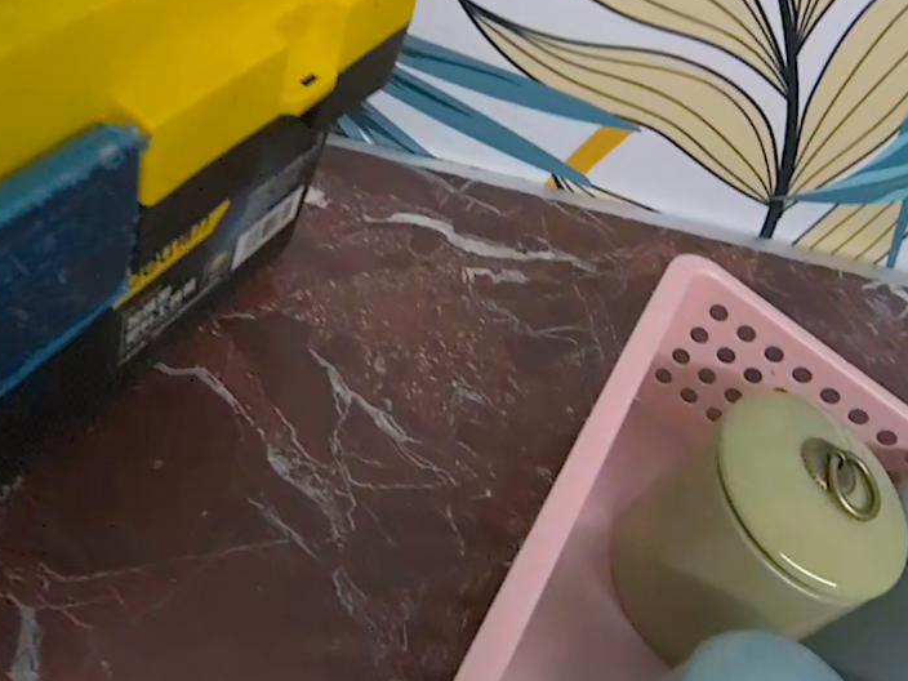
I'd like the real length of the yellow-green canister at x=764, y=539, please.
about 10.9cm
